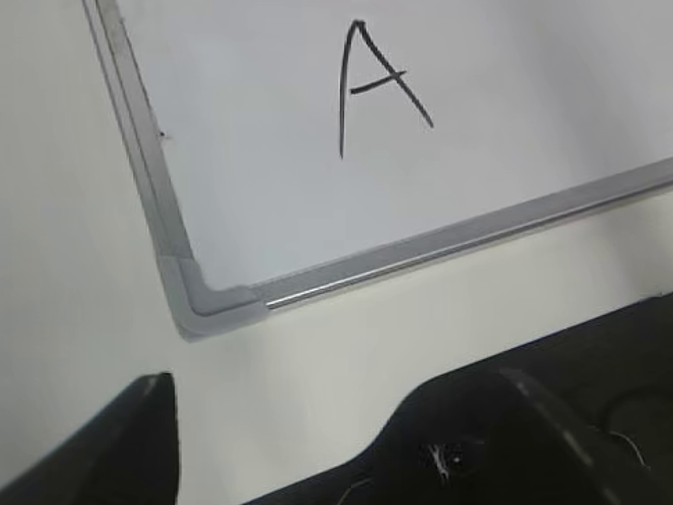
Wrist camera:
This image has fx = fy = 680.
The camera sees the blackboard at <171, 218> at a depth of 13.8 inches.
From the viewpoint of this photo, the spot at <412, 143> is 15.1 inches away.
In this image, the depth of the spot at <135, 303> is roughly 13.5 inches.
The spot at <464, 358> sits 14.2 inches from the camera.
